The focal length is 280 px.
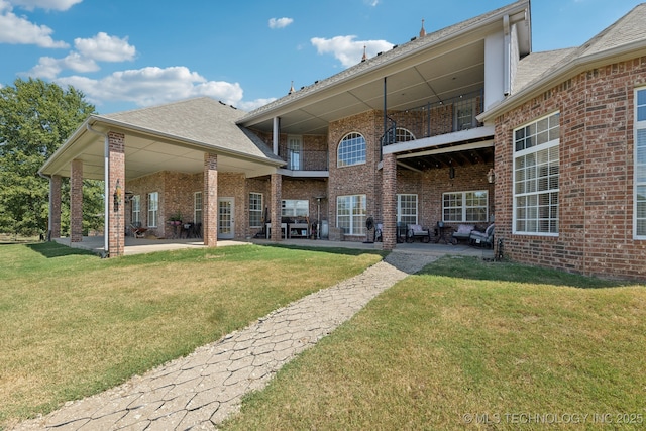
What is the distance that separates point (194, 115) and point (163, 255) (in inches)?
257

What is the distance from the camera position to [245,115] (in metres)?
15.6

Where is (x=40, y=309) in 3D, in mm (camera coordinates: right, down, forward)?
(-4162, 1385, 4168)

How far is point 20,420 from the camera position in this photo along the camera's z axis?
198 cm

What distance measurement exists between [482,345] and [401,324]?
0.88m

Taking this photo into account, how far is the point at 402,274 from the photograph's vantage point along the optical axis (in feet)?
20.0

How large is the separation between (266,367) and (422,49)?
9.24 m

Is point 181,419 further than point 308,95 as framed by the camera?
No

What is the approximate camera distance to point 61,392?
2.26m

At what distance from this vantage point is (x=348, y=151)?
13.8m

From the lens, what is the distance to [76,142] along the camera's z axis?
9992 millimetres

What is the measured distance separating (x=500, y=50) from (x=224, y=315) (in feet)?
30.4

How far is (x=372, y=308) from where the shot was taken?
4.04 meters

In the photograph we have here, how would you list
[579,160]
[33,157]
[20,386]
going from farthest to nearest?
[33,157] > [579,160] > [20,386]

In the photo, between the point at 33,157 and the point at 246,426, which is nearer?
the point at 246,426

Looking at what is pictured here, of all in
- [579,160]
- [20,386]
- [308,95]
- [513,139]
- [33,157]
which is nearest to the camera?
[20,386]

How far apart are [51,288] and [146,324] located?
3.38 m

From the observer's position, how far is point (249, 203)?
1504 centimetres

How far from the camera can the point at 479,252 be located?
27.7 ft

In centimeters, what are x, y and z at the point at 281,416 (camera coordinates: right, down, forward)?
(-29, 141, 198)

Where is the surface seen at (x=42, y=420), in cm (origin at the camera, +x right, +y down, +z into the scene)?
(-197, 144, 199)

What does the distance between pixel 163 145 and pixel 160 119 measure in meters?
0.92

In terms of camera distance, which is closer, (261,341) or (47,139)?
(261,341)
